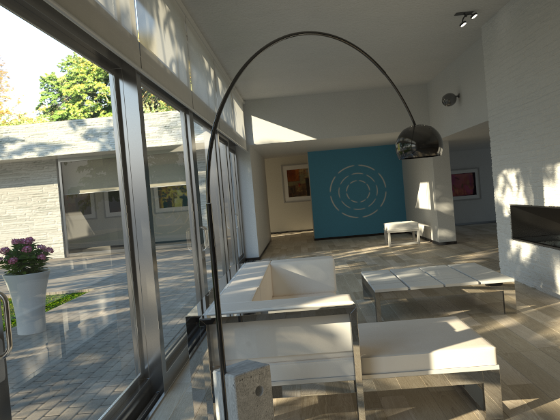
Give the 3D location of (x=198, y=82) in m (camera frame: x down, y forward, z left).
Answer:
(-1.31, 6.21, 0.84)

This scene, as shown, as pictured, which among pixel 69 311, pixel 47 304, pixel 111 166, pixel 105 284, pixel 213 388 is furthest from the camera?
pixel 111 166

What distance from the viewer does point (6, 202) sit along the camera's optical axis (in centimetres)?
229

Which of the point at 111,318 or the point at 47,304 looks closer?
the point at 47,304

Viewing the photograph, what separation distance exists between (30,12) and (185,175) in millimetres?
2879

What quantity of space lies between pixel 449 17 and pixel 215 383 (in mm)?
5570

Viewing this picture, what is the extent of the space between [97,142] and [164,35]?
1.62 metres

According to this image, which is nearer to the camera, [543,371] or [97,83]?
[97,83]

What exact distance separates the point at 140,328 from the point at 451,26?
537 cm

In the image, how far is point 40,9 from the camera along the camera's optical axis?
2.65 m

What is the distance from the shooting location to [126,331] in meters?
3.64

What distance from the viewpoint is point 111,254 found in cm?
348

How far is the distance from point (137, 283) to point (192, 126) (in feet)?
7.57

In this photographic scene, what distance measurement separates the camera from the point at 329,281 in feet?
16.5

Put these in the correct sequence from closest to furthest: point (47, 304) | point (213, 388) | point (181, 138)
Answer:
1. point (47, 304)
2. point (213, 388)
3. point (181, 138)

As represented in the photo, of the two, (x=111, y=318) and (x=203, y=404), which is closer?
(x=203, y=404)

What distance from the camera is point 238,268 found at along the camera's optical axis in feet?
16.1

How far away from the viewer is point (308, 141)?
11817mm

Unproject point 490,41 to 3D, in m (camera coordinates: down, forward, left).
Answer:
(-1.98, 7.08, -2.47)

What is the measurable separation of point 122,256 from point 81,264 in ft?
2.23

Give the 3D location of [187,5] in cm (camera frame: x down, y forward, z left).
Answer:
(-191, 565, 87)

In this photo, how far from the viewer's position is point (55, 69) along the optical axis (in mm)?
2877

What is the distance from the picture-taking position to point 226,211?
8.96m
